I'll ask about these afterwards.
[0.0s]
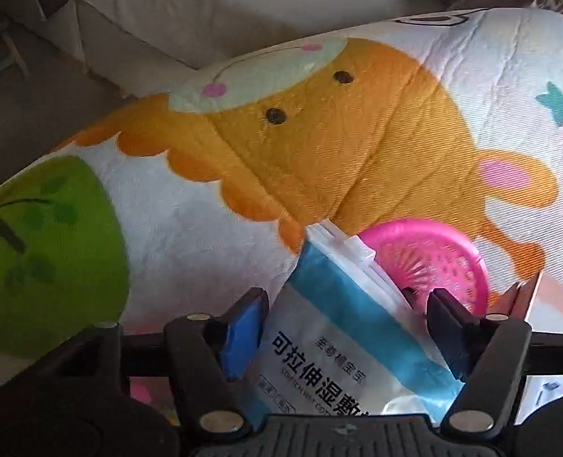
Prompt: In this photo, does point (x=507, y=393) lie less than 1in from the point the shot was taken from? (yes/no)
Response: No.

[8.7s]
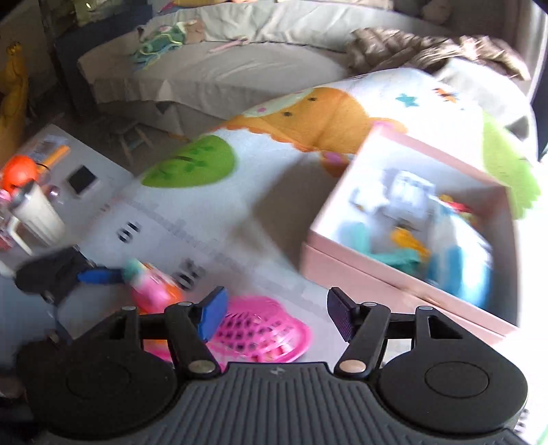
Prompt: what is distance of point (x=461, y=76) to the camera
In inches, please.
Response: Approximately 15.4in.

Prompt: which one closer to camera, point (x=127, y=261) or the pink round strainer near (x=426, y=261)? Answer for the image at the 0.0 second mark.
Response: The pink round strainer near (x=426, y=261).

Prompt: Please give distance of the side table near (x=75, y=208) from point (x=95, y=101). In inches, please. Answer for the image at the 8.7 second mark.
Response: Approximately 65.7in.

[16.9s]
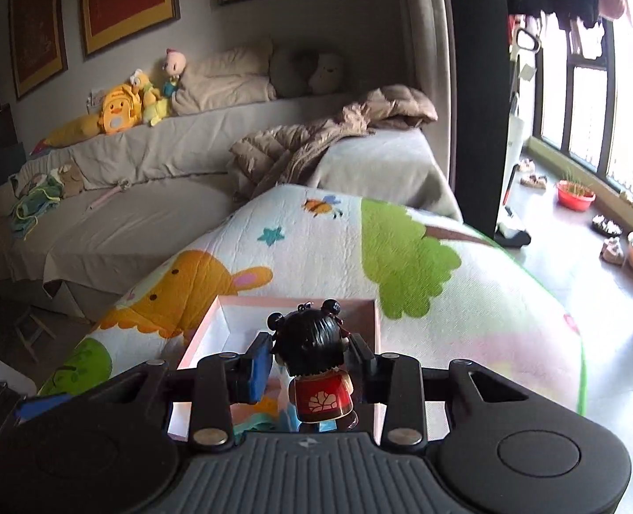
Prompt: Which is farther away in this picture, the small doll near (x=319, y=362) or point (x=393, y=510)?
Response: The small doll near (x=319, y=362).

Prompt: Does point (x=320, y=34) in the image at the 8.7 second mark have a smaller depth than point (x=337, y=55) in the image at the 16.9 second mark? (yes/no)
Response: Yes.

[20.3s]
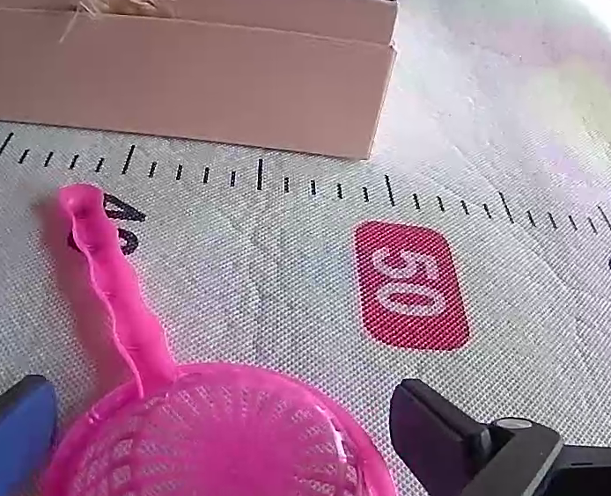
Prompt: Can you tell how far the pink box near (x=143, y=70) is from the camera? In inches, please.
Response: Approximately 9.2in.

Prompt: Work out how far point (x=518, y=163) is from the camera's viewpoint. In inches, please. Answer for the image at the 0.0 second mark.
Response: Approximately 10.2in.

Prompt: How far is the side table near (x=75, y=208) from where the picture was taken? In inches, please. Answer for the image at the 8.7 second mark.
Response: Approximately 18.0in.

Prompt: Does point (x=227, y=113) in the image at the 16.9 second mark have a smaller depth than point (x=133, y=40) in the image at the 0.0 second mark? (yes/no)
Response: No.

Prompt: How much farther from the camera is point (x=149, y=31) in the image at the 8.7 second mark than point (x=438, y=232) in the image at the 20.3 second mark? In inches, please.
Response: 44.2in.

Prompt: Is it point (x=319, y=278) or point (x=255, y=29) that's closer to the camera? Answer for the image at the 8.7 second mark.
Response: Point (x=319, y=278).

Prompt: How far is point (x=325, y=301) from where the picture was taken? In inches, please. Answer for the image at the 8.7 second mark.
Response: Approximately 8.7in.

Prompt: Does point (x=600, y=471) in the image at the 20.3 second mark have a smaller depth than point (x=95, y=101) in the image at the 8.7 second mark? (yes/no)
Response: Yes.

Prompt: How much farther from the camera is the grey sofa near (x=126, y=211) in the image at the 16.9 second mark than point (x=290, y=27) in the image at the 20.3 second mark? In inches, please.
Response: 33.8in.

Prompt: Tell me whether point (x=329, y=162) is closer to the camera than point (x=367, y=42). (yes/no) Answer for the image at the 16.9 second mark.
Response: Yes.

